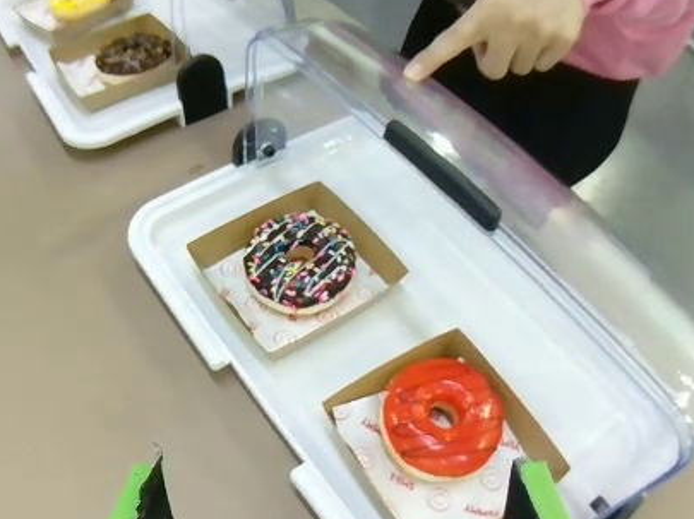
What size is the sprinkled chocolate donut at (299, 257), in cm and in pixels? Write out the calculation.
True span ≈ 8.9 cm
Edges: (252, 238), (347, 286)
Span in the image = sqrt((347 - 252)^2 + (286 - 238)^2) = 106 px
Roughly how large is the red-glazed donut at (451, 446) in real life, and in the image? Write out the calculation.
True span ≈ 8.9 cm
Edges: (382, 418), (502, 418)
Span in the image = 502 - 382 = 120 px
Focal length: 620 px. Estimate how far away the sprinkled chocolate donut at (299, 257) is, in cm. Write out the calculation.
Distance from the camera = focal length * true span / span in the image = 620 * 8.9 / 106 = 52.1 cm
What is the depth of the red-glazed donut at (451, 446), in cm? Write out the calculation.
Distance from the camera = focal length * true span / span in the image = 620 * 8.9 / 120 = 46.0 cm
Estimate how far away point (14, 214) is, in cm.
56.6
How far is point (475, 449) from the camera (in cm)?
42.3
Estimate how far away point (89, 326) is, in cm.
50.3
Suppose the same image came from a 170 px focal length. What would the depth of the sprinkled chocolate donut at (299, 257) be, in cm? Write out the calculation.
Distance from the camera = focal length * true span / span in the image = 170 * 8.9 / 106 = 14.3 cm
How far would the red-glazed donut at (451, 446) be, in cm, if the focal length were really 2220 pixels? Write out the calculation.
Distance from the camera = focal length * true span / span in the image = 2220 * 8.9 / 120 = 164.7 cm
